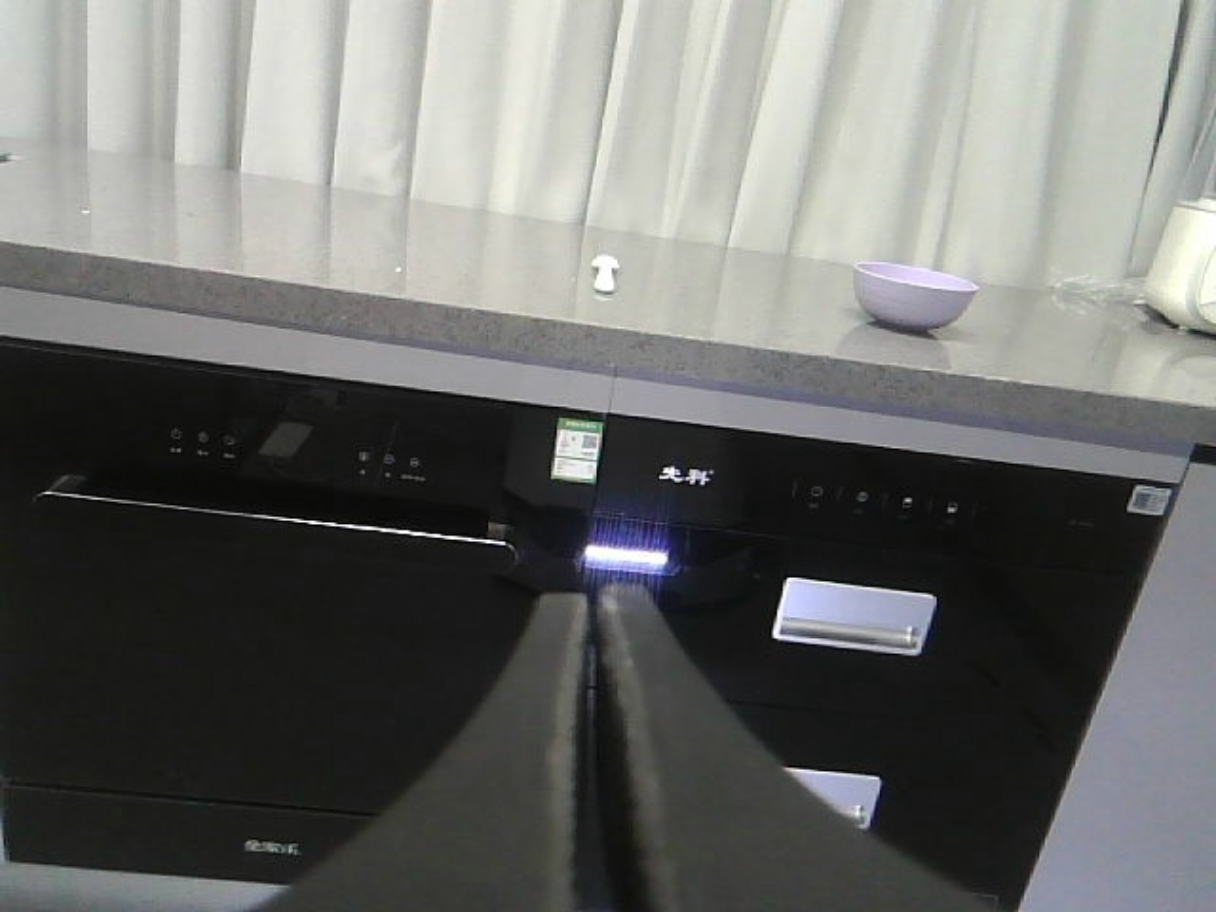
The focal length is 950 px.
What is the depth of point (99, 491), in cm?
90.6
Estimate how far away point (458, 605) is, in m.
0.974
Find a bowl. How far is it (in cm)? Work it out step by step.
Position in the image: (918, 299)
Opposite edges: (854, 283), (964, 311)
Size in pixels = sqrt((964 - 854)^2 + (311 - 283)^2) = 114 px
Real size ≈ 11.5 cm
Distance = focal length * real size / size in pixels = 950 * 11.5 / 114 = 95.8 cm
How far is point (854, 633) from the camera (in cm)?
100.8
